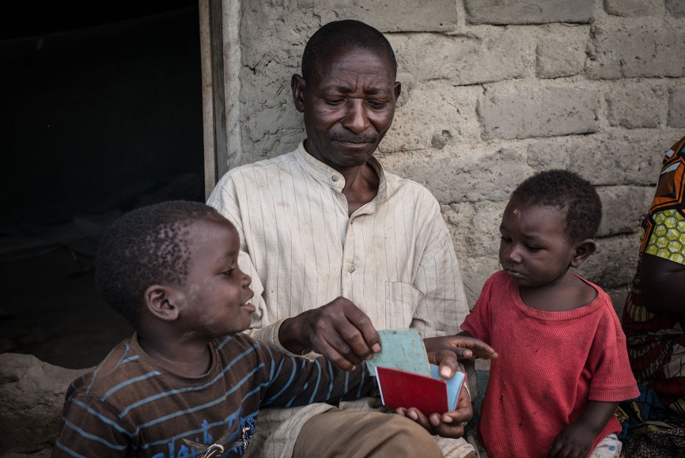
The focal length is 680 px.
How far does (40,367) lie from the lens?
9.19 ft

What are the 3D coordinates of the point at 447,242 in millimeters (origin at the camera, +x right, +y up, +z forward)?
(389, -50, 2506)

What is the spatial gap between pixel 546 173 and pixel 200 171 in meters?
5.69

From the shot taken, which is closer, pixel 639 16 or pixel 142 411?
pixel 142 411

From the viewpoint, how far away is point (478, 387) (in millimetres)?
2749

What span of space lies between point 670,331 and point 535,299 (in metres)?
0.69

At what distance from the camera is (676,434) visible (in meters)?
2.36

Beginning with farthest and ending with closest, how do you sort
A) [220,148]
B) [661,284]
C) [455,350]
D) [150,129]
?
[150,129], [220,148], [661,284], [455,350]

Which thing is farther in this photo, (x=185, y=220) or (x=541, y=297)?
(x=541, y=297)

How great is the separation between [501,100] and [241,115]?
1114 millimetres

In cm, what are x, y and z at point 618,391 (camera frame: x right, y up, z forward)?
(84, -50, 206)

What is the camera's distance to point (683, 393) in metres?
2.37

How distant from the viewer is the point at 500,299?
2.25 m

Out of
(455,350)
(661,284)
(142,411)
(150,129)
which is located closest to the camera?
(142,411)

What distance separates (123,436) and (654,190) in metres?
2.61

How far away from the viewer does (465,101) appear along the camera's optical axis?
2.89m

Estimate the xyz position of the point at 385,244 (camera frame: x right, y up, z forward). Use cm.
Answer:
(15, -6, 240)

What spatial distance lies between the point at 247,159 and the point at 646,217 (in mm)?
1542

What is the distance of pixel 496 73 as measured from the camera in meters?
2.90

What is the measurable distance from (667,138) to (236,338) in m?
2.30

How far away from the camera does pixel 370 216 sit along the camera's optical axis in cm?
240

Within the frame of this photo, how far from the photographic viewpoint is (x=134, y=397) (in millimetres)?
1620

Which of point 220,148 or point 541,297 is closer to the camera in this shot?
point 541,297
